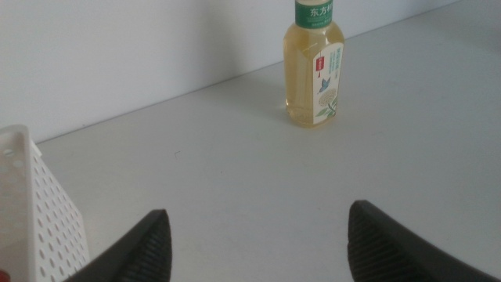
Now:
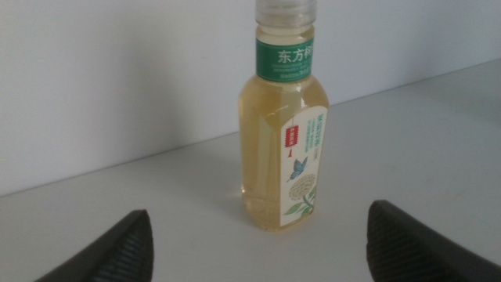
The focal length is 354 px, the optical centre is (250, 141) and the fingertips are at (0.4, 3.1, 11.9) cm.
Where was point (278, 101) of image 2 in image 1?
[310, 41]
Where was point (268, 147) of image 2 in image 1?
[305, 72]
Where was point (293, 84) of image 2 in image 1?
[320, 29]
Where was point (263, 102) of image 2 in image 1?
[300, 42]
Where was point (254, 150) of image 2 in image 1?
[295, 74]
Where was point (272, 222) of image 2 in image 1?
[308, 122]
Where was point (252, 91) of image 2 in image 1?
[292, 34]
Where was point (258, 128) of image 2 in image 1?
[297, 59]
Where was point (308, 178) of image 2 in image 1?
[331, 91]
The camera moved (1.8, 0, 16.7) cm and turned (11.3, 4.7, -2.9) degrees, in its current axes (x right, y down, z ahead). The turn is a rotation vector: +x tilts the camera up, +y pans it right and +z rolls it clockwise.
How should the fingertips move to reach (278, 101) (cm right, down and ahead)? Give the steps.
In image 1: (310, 41)
Lens distortion: small, but the point shifts too little to triangulate reliably
Depth ≈ 25.6 cm
Right of the camera = (x − centre x) × depth / focal length = (278 − 250) × 25.6 / 354 = 2.0 cm
Down from the camera = (y − centre y) × depth / focal length = (101 − 141) × 25.6 / 354 = -2.9 cm
From the fingertips = (right, down, depth) − fingertips = (2.0, -2.9, 25.6) − (0.4, 3.1, 11.9) = (1.6, -6.0, 13.7) cm
Between the fingers? no
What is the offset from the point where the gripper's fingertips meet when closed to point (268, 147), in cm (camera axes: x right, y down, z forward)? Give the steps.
In image 1: (305, 72)
Lens distortion: small
Corrected for the turn = (305, 72) rotated by (-11.3, -4.7, 2.9) degrees = (276, 145)
Parallax in x = 276 − 268 = 8 px, too small to triangulate
Depth ≈ 27.6 cm
Right of the camera = (x − centre x) × depth / focal length = (268 − 250) × 27.6 / 354 = 1.4 cm
Down from the camera = (y − centre y) × depth / focal length = (147 − 141) × 27.6 / 354 = 0.5 cm
From the fingertips = (right, down, depth) − fingertips = (1.4, 0.5, 27.6) − (0.4, 3.1, 11.9) = (1.0, -2.6, 15.7) cm
Between the fingers? no
